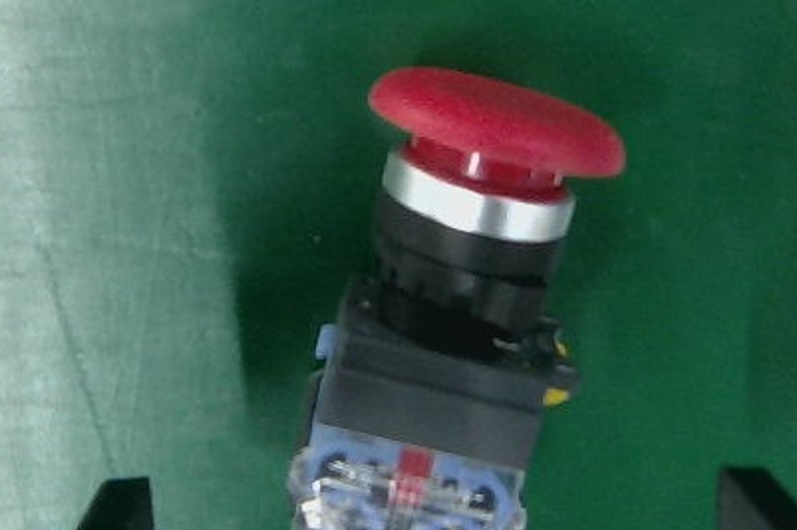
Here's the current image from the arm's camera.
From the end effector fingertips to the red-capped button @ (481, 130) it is 0.06 m.
